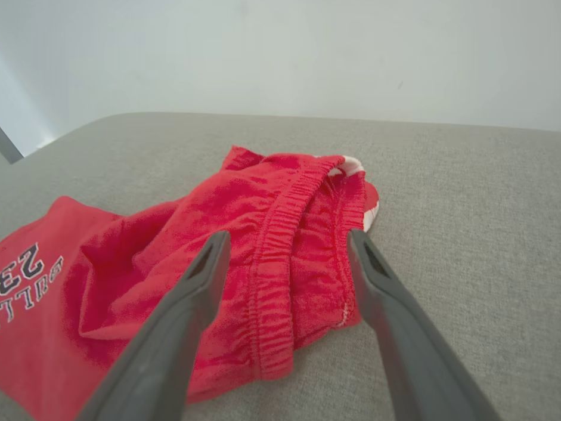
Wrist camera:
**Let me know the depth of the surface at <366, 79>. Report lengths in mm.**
491mm

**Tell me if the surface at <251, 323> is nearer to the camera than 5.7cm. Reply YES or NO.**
NO

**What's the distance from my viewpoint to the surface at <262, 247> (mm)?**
144mm

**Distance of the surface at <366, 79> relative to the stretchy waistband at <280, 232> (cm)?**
43.7cm

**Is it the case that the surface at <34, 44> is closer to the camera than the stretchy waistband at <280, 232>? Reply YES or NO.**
NO

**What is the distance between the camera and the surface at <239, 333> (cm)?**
12.7cm

